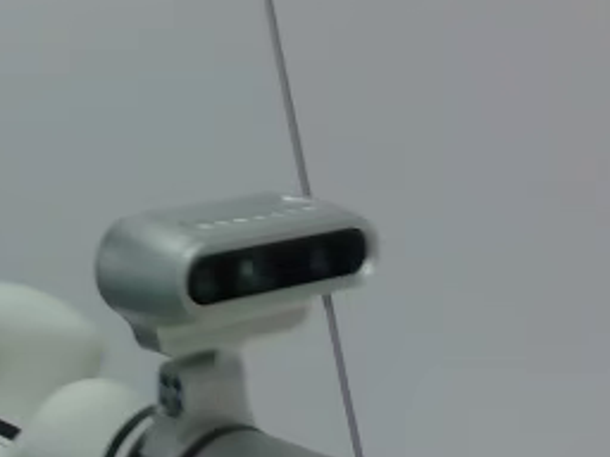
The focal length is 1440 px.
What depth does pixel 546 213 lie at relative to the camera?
0.83 m

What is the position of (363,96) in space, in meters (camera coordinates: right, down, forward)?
(0.032, -0.073, 0.806)

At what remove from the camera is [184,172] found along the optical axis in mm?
796

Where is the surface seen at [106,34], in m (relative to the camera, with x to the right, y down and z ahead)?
(-0.108, -0.106, 0.782)

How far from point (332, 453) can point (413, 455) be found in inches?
1.83

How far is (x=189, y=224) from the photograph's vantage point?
48.5cm

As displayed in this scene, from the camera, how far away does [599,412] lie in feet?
2.77

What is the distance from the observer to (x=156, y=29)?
0.79m

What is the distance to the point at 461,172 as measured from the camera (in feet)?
2.69

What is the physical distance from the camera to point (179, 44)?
0.79 meters

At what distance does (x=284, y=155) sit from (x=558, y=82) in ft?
0.51

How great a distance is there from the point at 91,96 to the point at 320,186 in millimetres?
136

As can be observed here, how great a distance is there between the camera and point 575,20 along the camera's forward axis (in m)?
0.82

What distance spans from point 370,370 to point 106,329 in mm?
152

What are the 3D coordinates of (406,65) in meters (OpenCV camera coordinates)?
(0.055, -0.089, 0.808)

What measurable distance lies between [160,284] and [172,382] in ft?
0.18

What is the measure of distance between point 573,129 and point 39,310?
0.36m

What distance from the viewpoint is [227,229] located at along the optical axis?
485 millimetres
